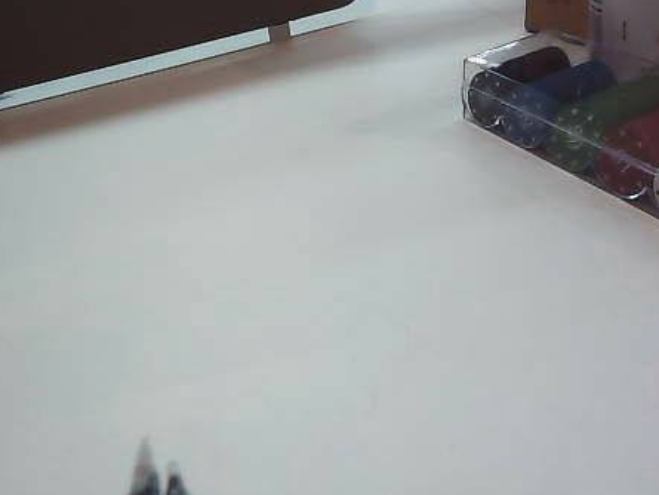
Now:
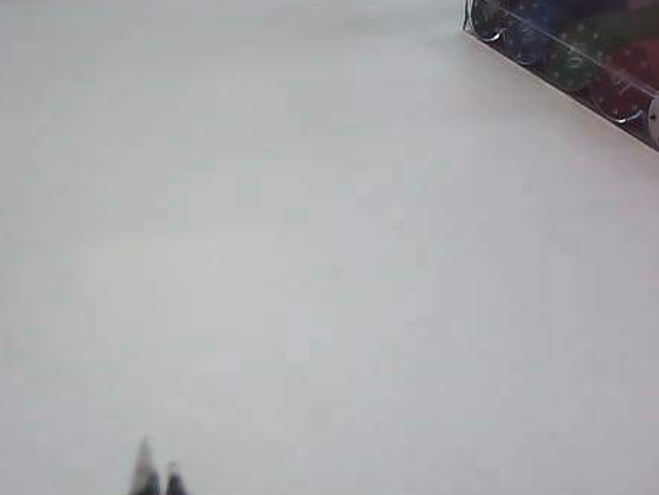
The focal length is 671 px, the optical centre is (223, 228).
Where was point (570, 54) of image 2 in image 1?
[569, 137]
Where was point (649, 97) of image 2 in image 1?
[650, 174]
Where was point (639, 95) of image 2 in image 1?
[640, 173]
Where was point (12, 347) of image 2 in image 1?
out of view
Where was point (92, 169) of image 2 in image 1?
[131, 314]
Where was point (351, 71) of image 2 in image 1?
[361, 177]
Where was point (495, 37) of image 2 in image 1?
[495, 123]
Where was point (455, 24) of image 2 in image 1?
[455, 113]
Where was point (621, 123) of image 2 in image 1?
[629, 199]
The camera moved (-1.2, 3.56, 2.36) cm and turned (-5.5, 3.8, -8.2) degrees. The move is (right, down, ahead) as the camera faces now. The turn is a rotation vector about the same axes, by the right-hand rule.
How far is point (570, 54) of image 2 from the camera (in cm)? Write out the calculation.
In image 1: (569, 137)
Lens distortion: small
Without the rotation = (569, 137) rotated by (5.5, -3.8, 8.2) degrees = (533, 121)
Disparity in y = 121 − 54 = 67 px
Pixels from centre = 121 − 228 = -107 px
Depth = (focal length × move down − pixels from centre × move ahead) ÷ disparity = (671 × 3.56 − (-107) × 2.36) ÷ 67 = (2388.76 − (-252.52)) ÷ 67 = 2641.28 ÷ 67 = 39.4 cm
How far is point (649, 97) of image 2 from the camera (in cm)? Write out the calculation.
In image 1: (650, 174)
Lens distortion: small
Without the rotation = (650, 174) rotated by (5.5, -3.8, 8.2) degrees = (601, 169)
Disparity in y = 169 − 97 = 72 px
Pixels from centre = 169 − 228 = -59 px
Depth = (focal length × move down − pixels from centre × move ahead) ÷ disparity = (671 × 3.56 − (-59) × 2.36) ÷ 72 = (2388.76 − (-139.24)) ÷ 72 = 2528 ÷ 72 = 35.1 cm
